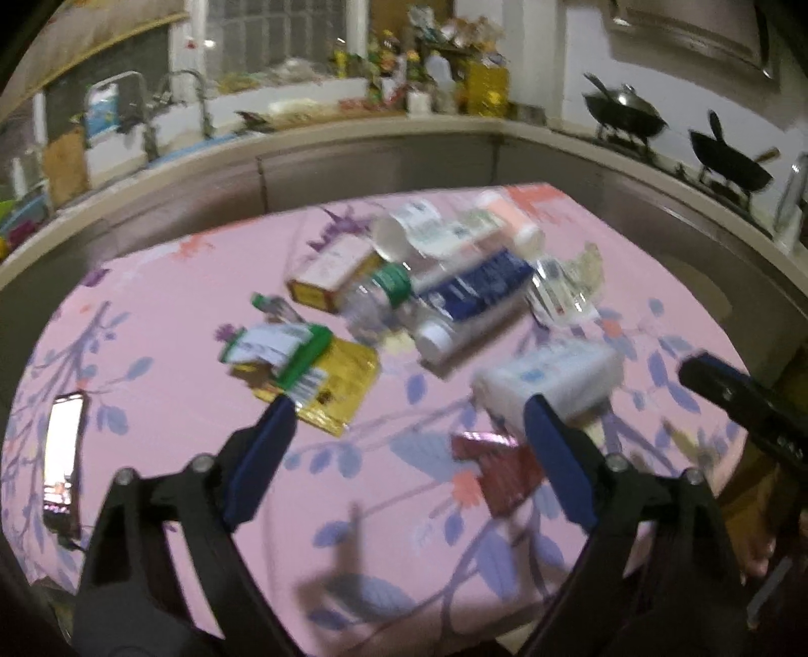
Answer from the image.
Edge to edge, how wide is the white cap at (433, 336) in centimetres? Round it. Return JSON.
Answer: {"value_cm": 3}
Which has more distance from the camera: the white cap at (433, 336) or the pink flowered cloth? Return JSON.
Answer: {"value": "white cap"}
